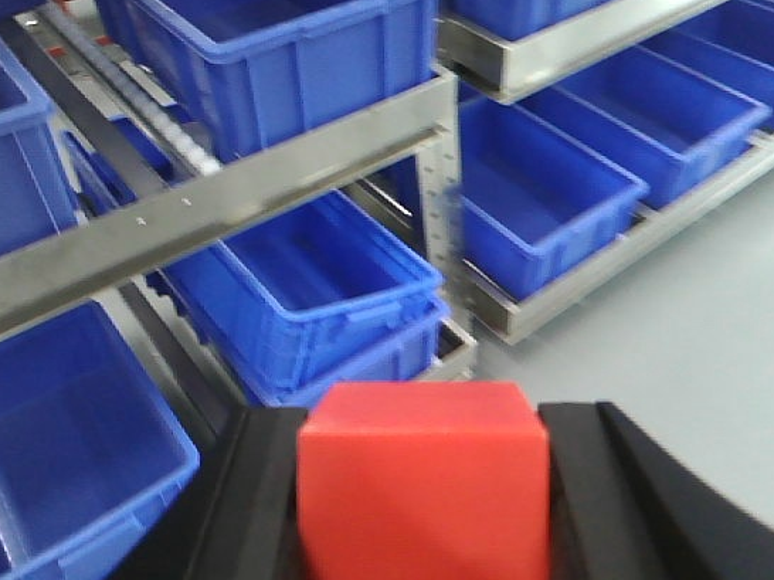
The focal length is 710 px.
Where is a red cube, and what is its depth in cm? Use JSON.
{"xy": [424, 477], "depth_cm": 9.3}
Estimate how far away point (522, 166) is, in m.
1.716
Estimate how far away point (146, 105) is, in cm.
100.5
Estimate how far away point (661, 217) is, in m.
1.614
